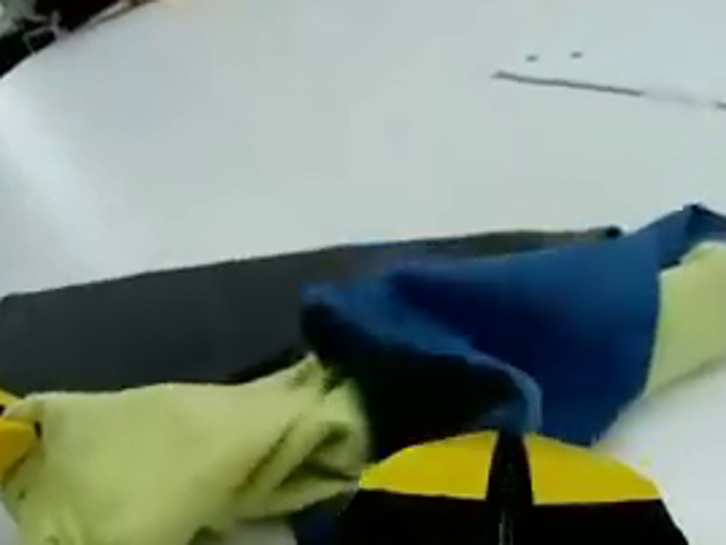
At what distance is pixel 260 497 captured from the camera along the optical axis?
20.7 centimetres

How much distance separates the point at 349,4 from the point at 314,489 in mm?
614

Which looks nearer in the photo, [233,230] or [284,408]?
[284,408]

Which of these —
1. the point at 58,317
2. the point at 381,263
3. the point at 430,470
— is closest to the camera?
the point at 430,470

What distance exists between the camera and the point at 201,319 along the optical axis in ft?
1.054

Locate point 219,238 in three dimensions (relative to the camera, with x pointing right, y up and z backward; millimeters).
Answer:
(-96, 20, -376)

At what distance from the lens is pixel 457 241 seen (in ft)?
0.950

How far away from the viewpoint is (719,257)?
0.187 meters

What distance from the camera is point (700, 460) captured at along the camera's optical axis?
0.562ft

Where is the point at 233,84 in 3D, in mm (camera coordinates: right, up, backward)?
(-144, 192, -578)

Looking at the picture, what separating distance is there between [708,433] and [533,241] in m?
0.128

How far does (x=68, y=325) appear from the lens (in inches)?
14.47

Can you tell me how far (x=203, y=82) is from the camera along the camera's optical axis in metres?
0.620

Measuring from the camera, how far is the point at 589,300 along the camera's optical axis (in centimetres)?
18.0

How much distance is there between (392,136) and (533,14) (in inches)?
8.20

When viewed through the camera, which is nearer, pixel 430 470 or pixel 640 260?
pixel 430 470

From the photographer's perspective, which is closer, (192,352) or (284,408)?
(284,408)

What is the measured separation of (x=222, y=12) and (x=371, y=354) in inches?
33.88

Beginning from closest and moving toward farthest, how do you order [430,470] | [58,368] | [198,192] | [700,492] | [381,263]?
[430,470] < [700,492] < [381,263] < [58,368] < [198,192]

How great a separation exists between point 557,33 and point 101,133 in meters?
0.523

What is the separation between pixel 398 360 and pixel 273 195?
24.7 cm

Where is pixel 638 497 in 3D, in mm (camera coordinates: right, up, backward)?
(41, -38, -79)

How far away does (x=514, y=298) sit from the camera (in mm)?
185
